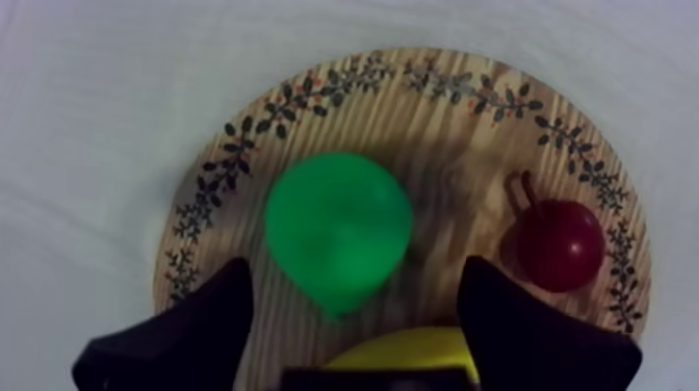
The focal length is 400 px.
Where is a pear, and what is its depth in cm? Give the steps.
Location: (338, 229)
Edge pixels: (284, 170), (389, 275)
Size in the image = √((389 − 284)² + (275 − 170)²) = 148 px
Actual size ≈ 6.9 cm
Distance from the camera = focal length × actual size / size in the image = 400 × 6.9 / 148 = 18.6 cm
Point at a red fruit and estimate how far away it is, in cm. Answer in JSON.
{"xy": [557, 244], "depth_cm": 18.5}
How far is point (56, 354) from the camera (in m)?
0.253
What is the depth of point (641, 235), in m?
0.213
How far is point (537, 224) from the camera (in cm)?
19.9
